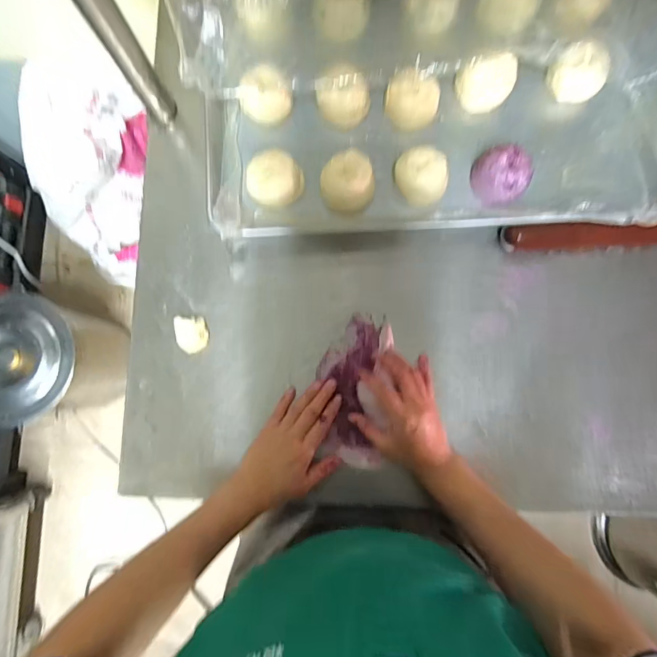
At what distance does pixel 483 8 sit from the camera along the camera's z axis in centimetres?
54.9

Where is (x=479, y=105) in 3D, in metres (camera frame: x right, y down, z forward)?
(0.206, -0.306, 0.557)

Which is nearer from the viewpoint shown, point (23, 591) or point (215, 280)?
point (215, 280)

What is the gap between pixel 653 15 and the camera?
1.779ft

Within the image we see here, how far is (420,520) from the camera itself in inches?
17.69

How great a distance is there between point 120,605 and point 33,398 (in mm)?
878

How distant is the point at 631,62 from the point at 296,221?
50.6 cm

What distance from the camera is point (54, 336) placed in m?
0.996

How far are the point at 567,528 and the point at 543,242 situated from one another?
4.051ft

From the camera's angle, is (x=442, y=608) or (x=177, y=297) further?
(x=177, y=297)

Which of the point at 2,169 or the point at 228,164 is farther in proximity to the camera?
the point at 2,169

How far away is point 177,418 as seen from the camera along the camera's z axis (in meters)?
0.524

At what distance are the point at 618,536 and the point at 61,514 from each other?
179.7 cm

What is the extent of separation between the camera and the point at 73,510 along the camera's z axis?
1381 mm

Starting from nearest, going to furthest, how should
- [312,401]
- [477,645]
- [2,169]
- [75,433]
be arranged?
[477,645] < [312,401] < [2,169] < [75,433]

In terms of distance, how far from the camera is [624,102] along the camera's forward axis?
1.835 ft

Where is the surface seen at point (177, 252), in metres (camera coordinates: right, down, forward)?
(-0.203, -0.102, 0.542)

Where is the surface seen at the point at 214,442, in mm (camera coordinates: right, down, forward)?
(-147, 146, 516)

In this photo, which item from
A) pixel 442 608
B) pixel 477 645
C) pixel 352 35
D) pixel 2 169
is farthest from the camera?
pixel 2 169

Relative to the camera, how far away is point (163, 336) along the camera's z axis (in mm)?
529

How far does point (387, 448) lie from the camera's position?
1.581ft

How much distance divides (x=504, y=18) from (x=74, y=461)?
5.372 feet

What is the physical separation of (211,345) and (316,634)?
0.368 m
